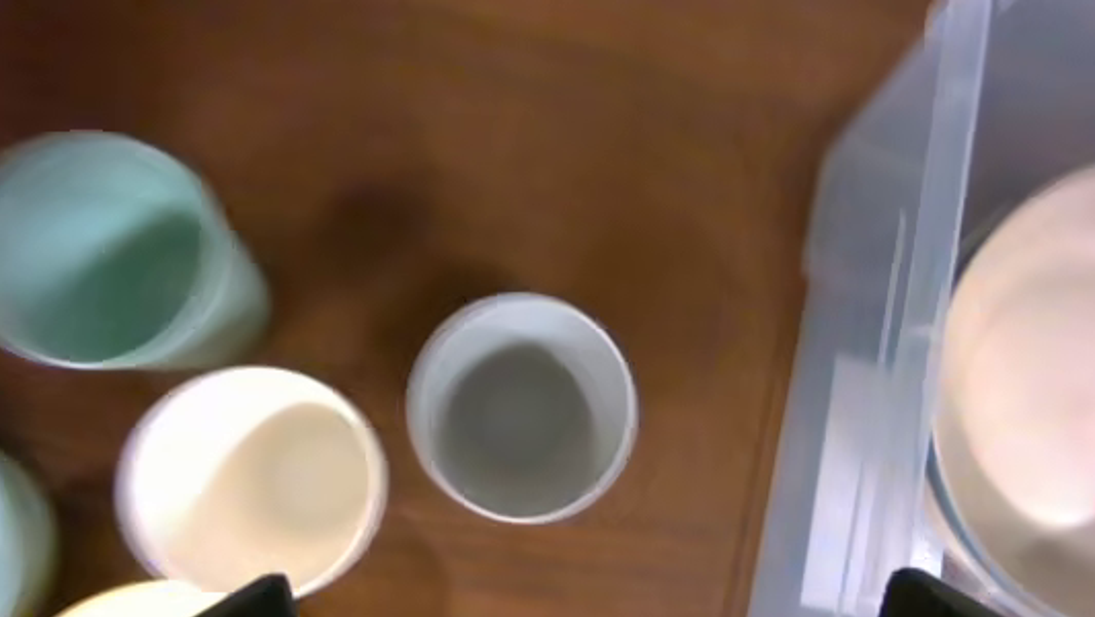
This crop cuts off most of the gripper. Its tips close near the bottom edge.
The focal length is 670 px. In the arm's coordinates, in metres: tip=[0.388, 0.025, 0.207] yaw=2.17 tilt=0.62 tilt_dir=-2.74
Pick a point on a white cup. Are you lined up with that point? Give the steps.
White cup: pixel (251, 476)
Going straight down, the gripper lands at: (538, 530)
Error right in the picture ~ -0.120 m
Error up in the picture ~ 0.015 m
Picture right, in the arm's axes = (cos(yaw), sin(yaw)) = (cos(2.17), sin(2.17)) = (-0.564, 0.826)
Picture up, in the arm's axes = (-sin(yaw), cos(yaw)) = (-0.826, -0.564)
Move = error right * picture right + error up * picture up = -0.120 * (-0.564, 0.826) + 0.015 * (-0.826, -0.564) = (0.055, -0.108) m
New position = tip + move = (0.388, 0.025) + (0.055, -0.108) = (0.443, -0.083) m
Length of the move = sqrt(0.055**2 + (-0.108)**2) = 0.121 m
Lined up (within 0.02 m)? 0.121 >= 0.02, so no
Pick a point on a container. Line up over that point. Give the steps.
Container: pixel (1040, 85)
Going straight down, the gripper lands at: (538, 530)
Error right in the picture ~ 0.204 m
Error up in the picture ~ 0.180 m
Picture right, in the arm's axes = (cos(yaw), sin(yaw)) = (cos(2.17), sin(2.17)) = (-0.564, 0.826)
Picture up, in the arm's axes = (-sin(yaw), cos(yaw)) = (-0.826, -0.564)
Move = error right * picture right + error up * picture up = 0.204 * (-0.564, 0.826) + 0.180 * (-0.826, -0.564) = (-0.264, 0.067) m
New position = tip + move = (0.388, 0.025) + (-0.264, 0.067) = (0.124, 0.092) m
Length of the move = sqrt((-0.264)**2 + 0.067**2) = 0.272 m
Lined up before moving (within 0.02 m)? 0.272 >= 0.02, so no
